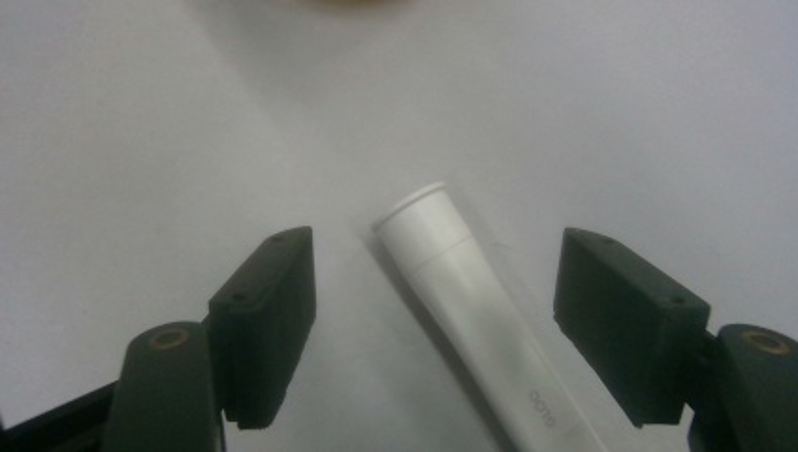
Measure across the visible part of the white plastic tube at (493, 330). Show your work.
True size ≈ 2.0 cm
Endpoints: (460, 351), (519, 315)
Apparent size = √((519 - 460)² + (351 - 315)²) = 69 px
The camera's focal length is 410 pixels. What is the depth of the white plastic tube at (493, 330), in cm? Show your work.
Distance = focal length · true size / apparent size = 410 · 2.0 / 69 = 11.9 cm
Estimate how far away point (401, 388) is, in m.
0.133
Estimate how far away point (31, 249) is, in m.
0.137
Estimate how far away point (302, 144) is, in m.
0.148
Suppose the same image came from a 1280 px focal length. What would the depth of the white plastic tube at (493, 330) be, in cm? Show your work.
Distance = focal length · true size / apparent size = 1280 · 2.0 / 69 = 37.1 cm
